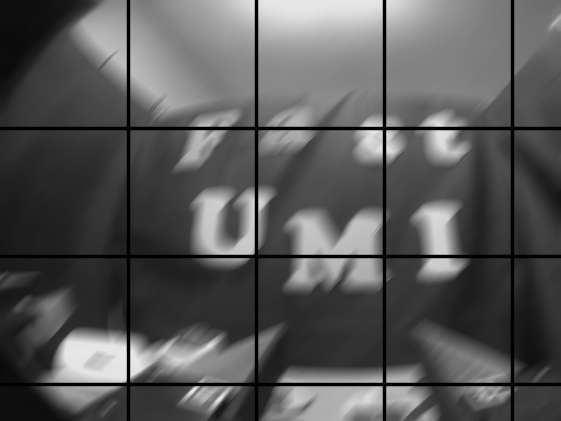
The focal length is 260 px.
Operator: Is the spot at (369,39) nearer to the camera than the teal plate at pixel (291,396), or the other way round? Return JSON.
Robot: {"result": "teal plate at pixel (291,396)"}
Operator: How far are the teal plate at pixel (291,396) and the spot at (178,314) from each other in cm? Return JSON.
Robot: {"result_cm": 61.5}
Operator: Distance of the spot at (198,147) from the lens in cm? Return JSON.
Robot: {"result_cm": 118.8}
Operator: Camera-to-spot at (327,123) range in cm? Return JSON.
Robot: {"result_cm": 108.7}
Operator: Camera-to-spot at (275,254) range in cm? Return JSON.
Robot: {"result_cm": 90.8}
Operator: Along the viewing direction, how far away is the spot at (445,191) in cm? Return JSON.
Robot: {"result_cm": 83.3}
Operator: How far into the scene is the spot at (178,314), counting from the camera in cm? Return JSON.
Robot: {"result_cm": 91.8}
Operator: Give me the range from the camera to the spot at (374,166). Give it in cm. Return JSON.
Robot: {"result_cm": 94.7}
